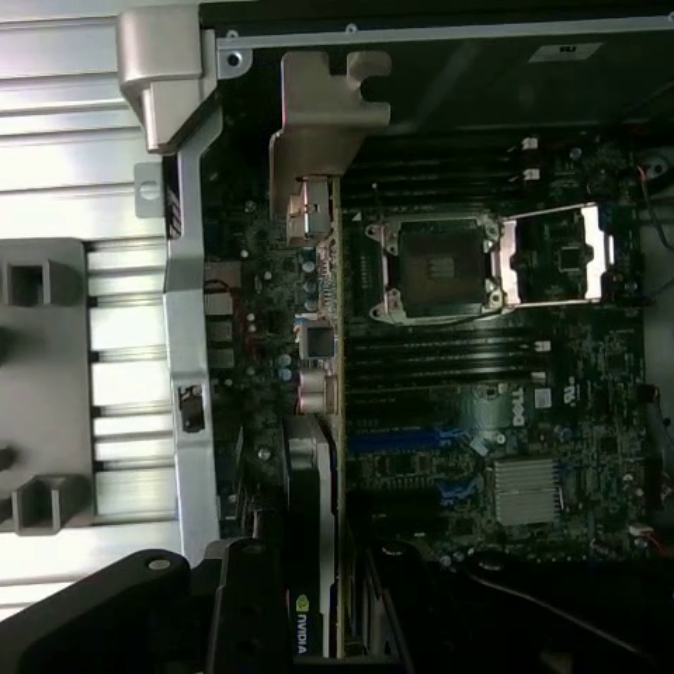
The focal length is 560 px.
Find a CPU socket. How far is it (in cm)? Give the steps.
Pixel: (440, 260)
Edges: (381, 272), (496, 266)
Size in the image = √((496 - 381)² + (272 - 266)²) = 115 px
Real size ≈ 7.9 cm
Depth = focal length · real size / size in the image = 560 · 7.9 / 115 = 38.5 cm
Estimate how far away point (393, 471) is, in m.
0.385
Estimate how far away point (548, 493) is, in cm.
38.1
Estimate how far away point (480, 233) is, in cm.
37.9
